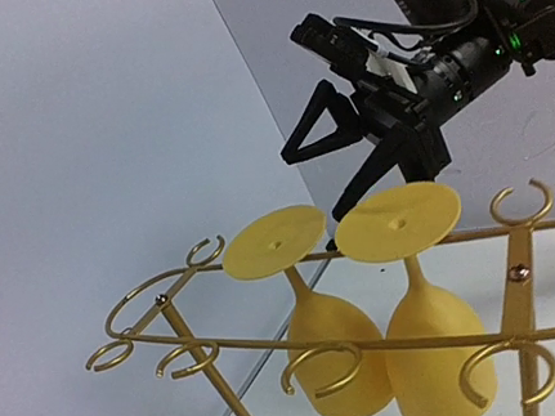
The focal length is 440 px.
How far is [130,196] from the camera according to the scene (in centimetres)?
58.2

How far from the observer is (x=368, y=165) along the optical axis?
311 millimetres

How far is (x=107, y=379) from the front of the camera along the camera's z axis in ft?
1.665

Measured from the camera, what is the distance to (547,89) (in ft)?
1.927

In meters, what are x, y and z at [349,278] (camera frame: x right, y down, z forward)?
(0.135, 0.131, 0.803)

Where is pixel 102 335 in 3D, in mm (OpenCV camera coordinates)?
(-224, 162, 515)

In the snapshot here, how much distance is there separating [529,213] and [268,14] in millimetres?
590

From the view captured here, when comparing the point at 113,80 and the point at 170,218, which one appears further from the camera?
the point at 170,218

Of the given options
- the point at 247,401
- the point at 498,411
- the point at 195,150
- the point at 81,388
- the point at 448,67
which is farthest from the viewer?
the point at 195,150

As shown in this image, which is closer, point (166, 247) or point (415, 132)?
point (415, 132)

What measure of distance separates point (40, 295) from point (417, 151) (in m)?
0.434

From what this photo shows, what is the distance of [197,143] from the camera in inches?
27.29

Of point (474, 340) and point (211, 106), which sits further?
point (211, 106)

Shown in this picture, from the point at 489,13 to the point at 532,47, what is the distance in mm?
45

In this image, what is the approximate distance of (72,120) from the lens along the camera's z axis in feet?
1.716

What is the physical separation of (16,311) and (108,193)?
19.9 centimetres

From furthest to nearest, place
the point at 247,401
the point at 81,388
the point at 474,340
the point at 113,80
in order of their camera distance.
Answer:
the point at 247,401
the point at 113,80
the point at 81,388
the point at 474,340

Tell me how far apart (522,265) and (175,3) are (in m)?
0.707

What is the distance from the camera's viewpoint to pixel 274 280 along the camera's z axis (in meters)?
0.795

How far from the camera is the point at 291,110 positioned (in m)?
0.834

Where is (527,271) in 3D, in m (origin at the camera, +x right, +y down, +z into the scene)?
(0.105, 0.025, 0.163)

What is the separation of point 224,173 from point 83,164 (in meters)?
0.261

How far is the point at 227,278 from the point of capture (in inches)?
27.76
